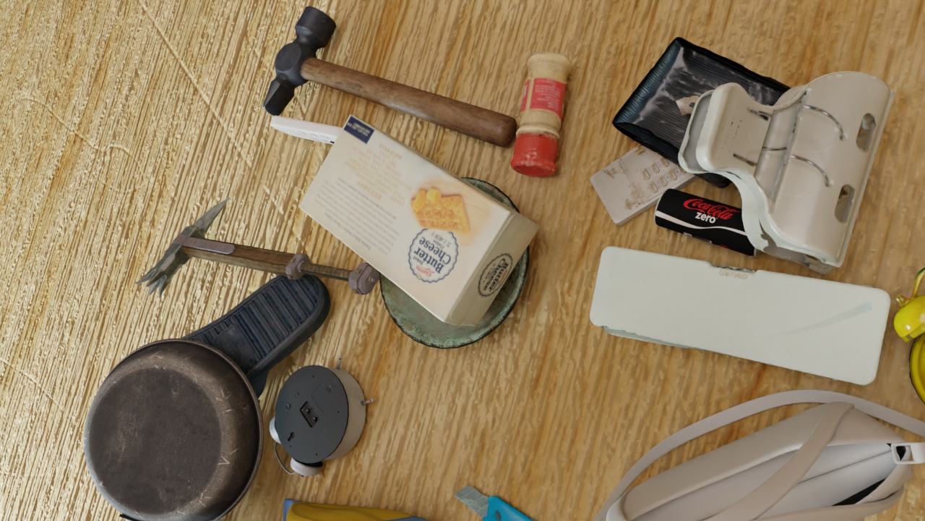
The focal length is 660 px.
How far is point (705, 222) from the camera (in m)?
0.496
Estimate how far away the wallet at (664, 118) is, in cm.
52.2
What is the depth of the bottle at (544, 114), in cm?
59.9
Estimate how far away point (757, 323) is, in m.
0.455
